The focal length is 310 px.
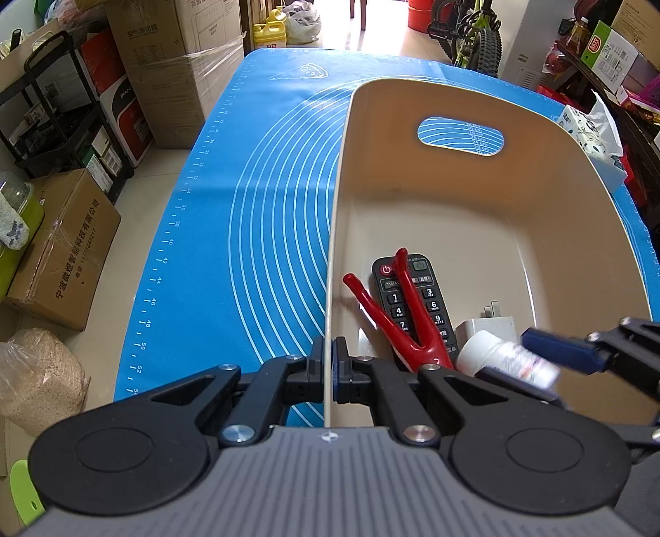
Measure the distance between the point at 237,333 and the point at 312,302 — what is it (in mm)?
63

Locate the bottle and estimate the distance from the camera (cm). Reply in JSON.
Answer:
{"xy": [505, 359], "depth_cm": 14.6}

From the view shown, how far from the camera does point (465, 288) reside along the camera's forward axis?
0.801ft

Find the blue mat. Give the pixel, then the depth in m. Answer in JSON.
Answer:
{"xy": [264, 206], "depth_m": 0.278}

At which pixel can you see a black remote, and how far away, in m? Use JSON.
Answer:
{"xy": [431, 299], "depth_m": 0.221}

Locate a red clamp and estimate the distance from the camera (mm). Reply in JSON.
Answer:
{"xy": [427, 336], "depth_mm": 187}

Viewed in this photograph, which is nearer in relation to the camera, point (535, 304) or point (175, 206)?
point (535, 304)

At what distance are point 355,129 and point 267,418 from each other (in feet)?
0.627

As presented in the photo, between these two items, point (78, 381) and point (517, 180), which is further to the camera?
point (78, 381)

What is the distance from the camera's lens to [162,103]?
769mm

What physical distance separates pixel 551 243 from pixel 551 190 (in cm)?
4.9

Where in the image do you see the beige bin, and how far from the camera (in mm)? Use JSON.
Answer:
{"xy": [486, 215], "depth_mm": 278}

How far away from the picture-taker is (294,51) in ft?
1.419

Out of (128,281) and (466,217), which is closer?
(466,217)

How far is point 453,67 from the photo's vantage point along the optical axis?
17.18 inches

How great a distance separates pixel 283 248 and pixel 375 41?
5.916 ft

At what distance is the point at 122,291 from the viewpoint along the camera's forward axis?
702 mm

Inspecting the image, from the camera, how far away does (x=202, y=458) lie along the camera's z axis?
0.048m

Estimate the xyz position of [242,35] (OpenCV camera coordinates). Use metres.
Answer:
(-0.330, -0.872, 0.860)

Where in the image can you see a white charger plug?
[491, 324]

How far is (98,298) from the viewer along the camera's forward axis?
688 mm

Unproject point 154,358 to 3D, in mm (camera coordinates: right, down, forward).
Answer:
(-141, 70, 210)

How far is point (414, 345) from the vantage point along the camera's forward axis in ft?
0.615
